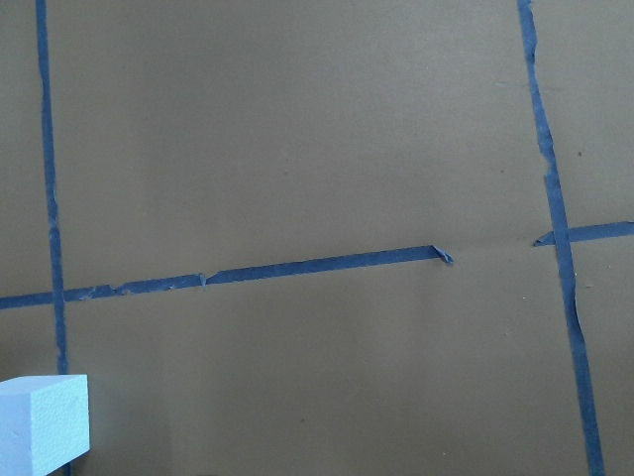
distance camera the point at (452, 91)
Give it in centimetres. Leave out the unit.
34.5
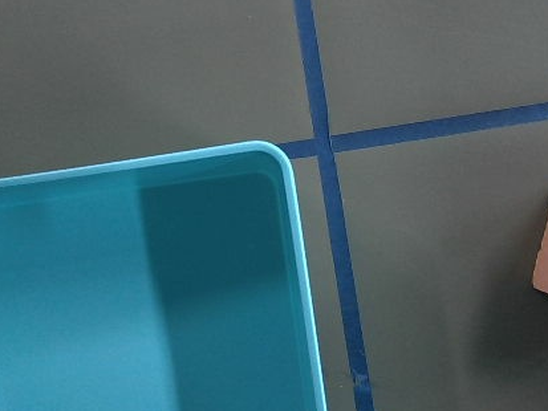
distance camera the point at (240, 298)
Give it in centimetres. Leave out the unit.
35.1
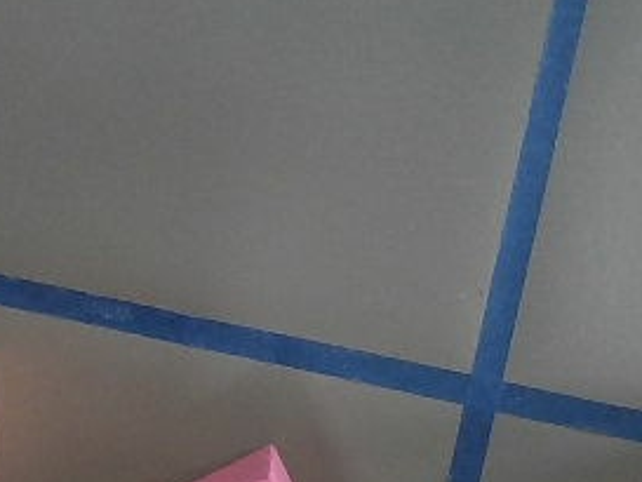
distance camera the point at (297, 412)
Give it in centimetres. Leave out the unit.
34.5
